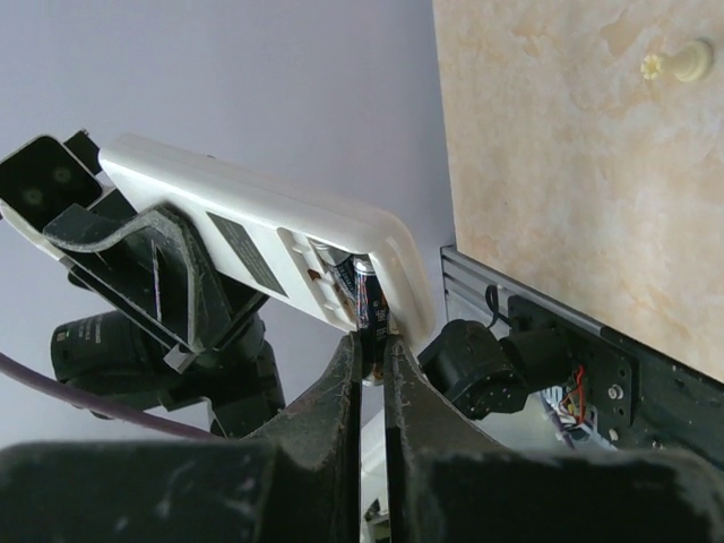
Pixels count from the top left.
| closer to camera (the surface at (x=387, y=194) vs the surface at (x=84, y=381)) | the surface at (x=84, y=381) |
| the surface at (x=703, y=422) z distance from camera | 0.348 m |
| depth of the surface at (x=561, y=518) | 0.030 m |
